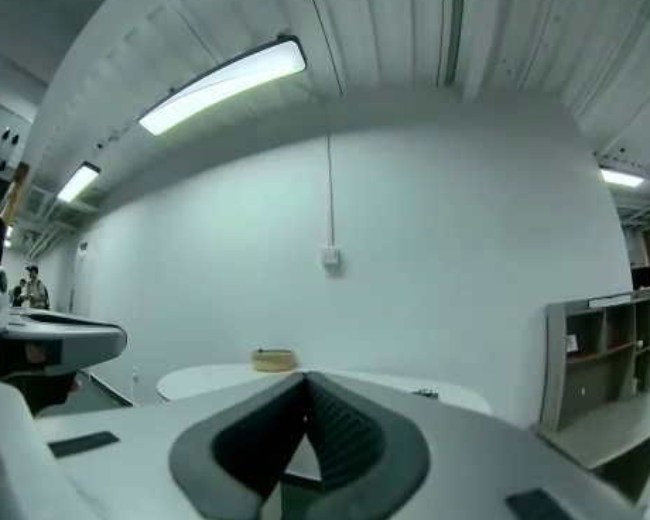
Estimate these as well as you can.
- Camera-to-surface at <250, 154> range? Measure in centimetres. Number only.
= 137.9
- distance from the surface at <365, 167> to the surface at <382, 123>? Measure in centimetres. Number only.
= 35.3
- How far does the camera sit from the surface at <349, 67>? Measure in centimetres. Number only.
= 112.7
- the depth at the surface at <291, 68>? Measure in centimetres. Number only.
= 68.4
- Does the gap between the lens and the surface at <221, 71> exceed 130 cm?
= No
- In three-dimensional space, how far apart are the surface at <291, 68> and the surface at <349, 67>? Measure in centimetres. Number only.
= 72.7
- How far away does the surface at <365, 167> sit from the point where this was shot? Measure in centimetres. Number only.
= 115.6
